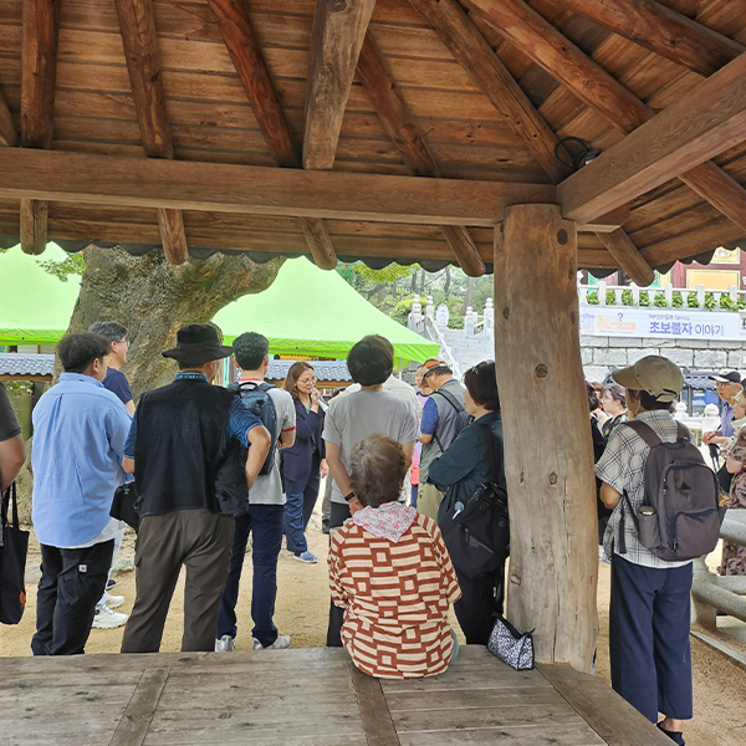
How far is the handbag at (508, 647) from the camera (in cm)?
284.2
